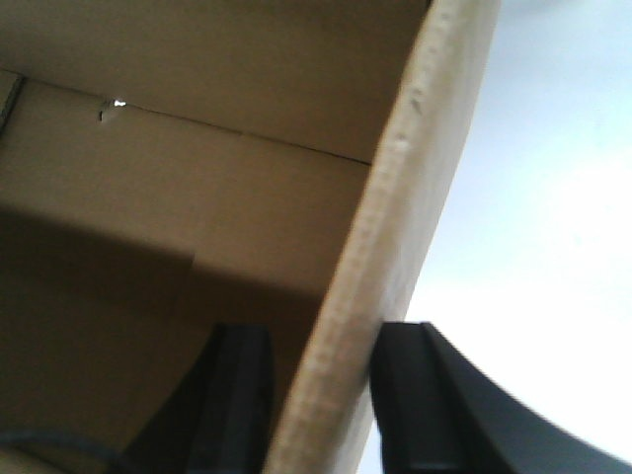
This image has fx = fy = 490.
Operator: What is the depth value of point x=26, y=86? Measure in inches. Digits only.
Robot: 15.4
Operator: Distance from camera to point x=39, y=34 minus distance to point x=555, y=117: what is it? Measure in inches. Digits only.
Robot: -9.4
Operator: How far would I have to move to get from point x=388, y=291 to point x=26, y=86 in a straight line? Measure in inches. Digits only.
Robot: 15.5
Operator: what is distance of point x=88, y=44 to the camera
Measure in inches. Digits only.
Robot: 11.9
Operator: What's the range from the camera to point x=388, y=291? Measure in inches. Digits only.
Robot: 4.0
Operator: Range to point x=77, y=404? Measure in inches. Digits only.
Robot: 12.4
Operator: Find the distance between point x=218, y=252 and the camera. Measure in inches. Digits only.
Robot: 13.4
